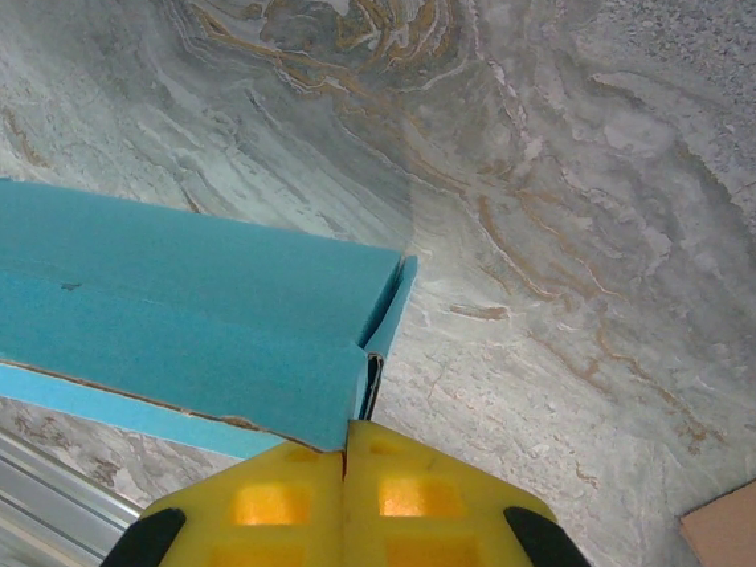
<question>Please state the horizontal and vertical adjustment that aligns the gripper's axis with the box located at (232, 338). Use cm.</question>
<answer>Left 2.3 cm, up 1.1 cm.</answer>
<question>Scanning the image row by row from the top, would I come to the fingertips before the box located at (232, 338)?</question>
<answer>No.</answer>
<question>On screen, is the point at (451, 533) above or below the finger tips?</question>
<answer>Below.</answer>
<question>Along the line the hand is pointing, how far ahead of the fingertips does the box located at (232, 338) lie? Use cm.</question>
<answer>About 1.9 cm.</answer>
